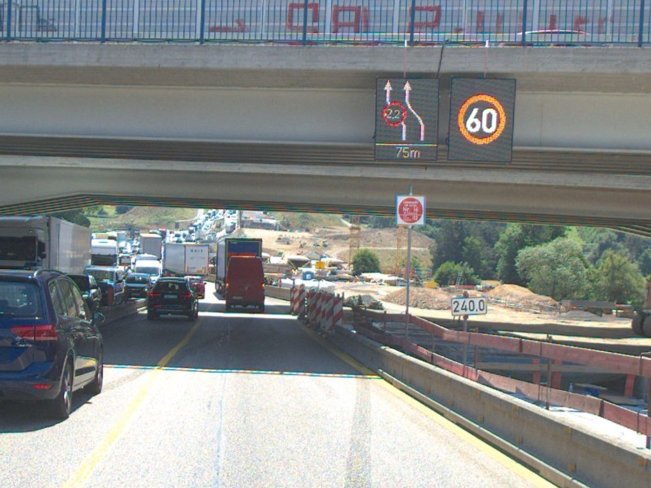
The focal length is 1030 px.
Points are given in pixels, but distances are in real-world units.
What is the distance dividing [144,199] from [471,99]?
40.2 meters

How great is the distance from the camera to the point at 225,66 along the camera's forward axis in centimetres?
2261

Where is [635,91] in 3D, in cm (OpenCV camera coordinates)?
(661, -309, 2253)

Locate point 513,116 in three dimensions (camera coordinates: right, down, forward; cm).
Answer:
(389, -252, 2171)

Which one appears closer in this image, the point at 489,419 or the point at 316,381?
the point at 489,419

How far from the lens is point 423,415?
12.9 meters

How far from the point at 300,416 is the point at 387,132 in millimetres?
10584

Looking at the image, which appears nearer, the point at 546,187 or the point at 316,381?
the point at 316,381

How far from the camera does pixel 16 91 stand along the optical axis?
82.0 feet

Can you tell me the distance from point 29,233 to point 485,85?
27.1 metres

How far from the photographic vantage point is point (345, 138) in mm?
23805

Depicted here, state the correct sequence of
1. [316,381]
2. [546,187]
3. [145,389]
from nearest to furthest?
[145,389] < [316,381] < [546,187]

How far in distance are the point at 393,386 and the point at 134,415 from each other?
5739mm

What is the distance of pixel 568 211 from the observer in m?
52.3

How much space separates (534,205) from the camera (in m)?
52.5

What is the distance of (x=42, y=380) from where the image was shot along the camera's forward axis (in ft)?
33.6

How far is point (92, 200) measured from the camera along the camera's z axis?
197 feet

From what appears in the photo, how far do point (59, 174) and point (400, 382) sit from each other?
4329cm

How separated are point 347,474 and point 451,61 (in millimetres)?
14612

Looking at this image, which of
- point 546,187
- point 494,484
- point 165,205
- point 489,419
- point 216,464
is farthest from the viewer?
point 165,205

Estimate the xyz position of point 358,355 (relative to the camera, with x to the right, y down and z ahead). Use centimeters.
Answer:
(71, 230, 2218)

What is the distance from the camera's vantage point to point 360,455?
9.67 metres

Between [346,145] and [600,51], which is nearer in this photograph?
[600,51]
